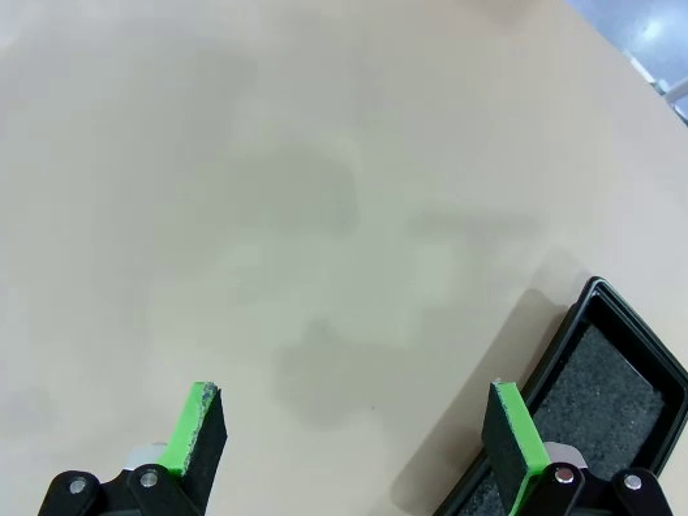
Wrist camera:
Tell me the distance between the camera and the spot at pixel (233, 351). Tell me briefly. -> About 9.8in.
The spot at pixel (123, 454) vs the spot at pixel (401, 4): is the first one farther from the camera? -> No
The spot at pixel (29, 386) or the spot at pixel (151, 26): which one is farther away from the camera? Answer in a sentence. -> My answer is the spot at pixel (151, 26).
The spot at pixel (370, 322) — depth? Answer in a sentence. -> The spot at pixel (370, 322) sits about 10.4in away.
Distance of the spot at pixel (441, 332) from the lens? Answer in a sentence. -> It's 10.7in away.
